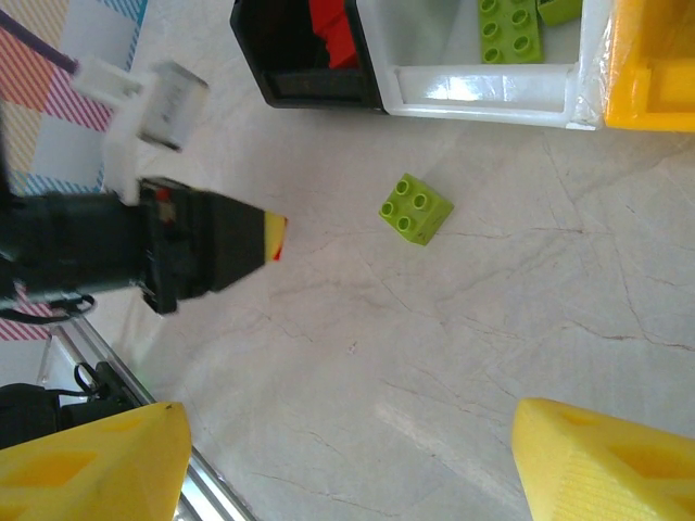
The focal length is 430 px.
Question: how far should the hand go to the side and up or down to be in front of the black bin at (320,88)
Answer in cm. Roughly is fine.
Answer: Along its own axes, the gripper should go toward the black bin at (320,88) by 2 centimetres left and 5 centimetres up.

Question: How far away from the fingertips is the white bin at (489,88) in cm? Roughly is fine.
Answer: Distance from the fingertips to the white bin at (489,88): 18 centimetres.

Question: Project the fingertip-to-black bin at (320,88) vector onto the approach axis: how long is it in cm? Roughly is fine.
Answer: In the pointing direction, the distance still to close between the jaws and the black bin at (320,88) is 24 centimetres.

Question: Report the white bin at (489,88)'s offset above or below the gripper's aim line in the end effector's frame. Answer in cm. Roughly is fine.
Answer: The gripper's vertical error to the white bin at (489,88), expressed in its own frame, is 6 centimetres up.

